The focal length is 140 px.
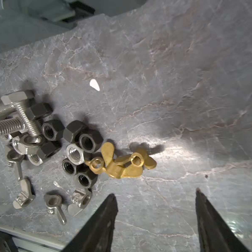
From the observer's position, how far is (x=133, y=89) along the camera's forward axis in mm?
129

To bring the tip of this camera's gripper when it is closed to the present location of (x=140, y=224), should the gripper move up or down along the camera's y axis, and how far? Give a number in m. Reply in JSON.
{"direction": "down", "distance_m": 0.065}

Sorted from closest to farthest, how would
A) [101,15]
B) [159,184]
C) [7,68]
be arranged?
[101,15] < [159,184] < [7,68]

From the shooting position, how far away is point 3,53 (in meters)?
0.196

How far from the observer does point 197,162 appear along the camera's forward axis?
12.0 centimetres

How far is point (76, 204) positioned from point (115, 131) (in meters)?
0.104

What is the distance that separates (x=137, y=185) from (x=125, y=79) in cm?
10.7

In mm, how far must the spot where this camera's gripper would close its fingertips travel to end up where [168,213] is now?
77

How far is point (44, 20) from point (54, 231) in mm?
298

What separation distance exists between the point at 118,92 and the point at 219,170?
11.2cm

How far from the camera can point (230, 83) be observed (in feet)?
0.296

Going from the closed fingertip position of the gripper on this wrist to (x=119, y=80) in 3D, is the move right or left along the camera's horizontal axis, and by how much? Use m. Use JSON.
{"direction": "left", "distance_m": 0.024}

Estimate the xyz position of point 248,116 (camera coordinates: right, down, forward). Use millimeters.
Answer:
(91, -6, 90)

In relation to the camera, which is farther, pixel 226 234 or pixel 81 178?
pixel 81 178

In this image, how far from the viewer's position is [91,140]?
169 mm

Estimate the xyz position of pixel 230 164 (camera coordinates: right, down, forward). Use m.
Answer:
(0.088, 0.031, 0.106)

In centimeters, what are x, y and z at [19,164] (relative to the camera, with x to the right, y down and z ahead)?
(-14.2, 4.9, 23.2)

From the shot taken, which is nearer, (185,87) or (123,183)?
(185,87)

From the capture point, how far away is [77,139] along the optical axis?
0.165 m

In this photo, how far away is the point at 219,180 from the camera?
0.115 meters

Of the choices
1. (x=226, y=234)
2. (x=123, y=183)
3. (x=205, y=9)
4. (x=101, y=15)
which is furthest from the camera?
(x=123, y=183)

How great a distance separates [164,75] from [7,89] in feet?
0.674

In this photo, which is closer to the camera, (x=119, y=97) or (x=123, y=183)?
(x=119, y=97)

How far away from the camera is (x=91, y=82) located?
149 mm

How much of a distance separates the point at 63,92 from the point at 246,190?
0.653 feet

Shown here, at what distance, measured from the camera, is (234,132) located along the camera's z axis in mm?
98

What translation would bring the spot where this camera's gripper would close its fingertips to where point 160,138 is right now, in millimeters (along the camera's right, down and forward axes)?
(14, -37, 37)
